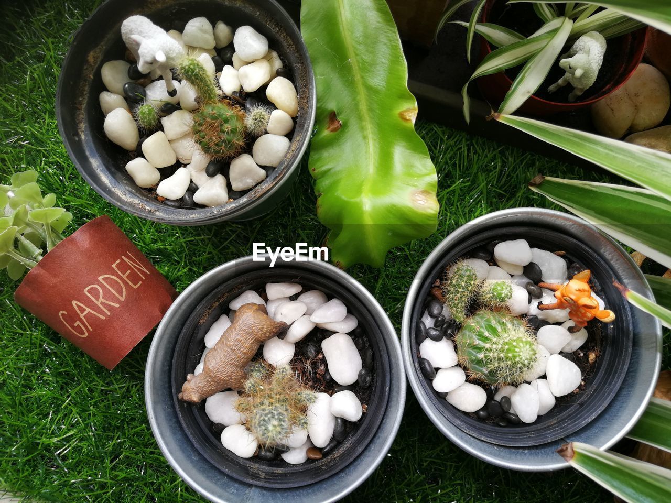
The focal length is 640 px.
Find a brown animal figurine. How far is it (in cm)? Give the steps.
Pixel: (232, 353)
Endpoints: (191, 400), (267, 312)
Size in the image = √((267 - 191)² + (400 - 312)²) = 116 px
Real size ≈ 5.6 cm
Depth = focal length × real size / size in the image = 640 × 5.6 / 116 = 30.9 cm
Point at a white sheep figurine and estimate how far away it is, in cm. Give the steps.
Pixel: (151, 48)
Endpoints: (129, 17), (176, 94)
Size in the image = √((176 - 129)² + (94 - 17)²) = 90 px
Real size ≈ 3.8 cm
Depth = focal length × real size / size in the image = 640 × 3.8 / 90 = 27.0 cm
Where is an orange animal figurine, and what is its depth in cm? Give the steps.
Pixel: (576, 301)
Endpoints: (539, 283), (610, 321)
Size in the image = √((610 - 539)² + (321 - 283)²) = 81 px
Real size ≈ 3.7 cm
Depth = focal length × real size / size in the image = 640 × 3.7 / 81 = 29.2 cm
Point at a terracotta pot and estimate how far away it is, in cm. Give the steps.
Pixel: (97, 292)
Endpoints: (35, 266), (162, 317)
Size in the image = √((162 - 35)² + (317 - 266)²) = 137 px
Real size ≈ 6.7 cm
Depth = focal length × real size / size in the image = 640 × 6.7 / 137 = 31.3 cm
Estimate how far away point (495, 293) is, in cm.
31.5
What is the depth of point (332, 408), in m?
0.321
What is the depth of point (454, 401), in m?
0.325
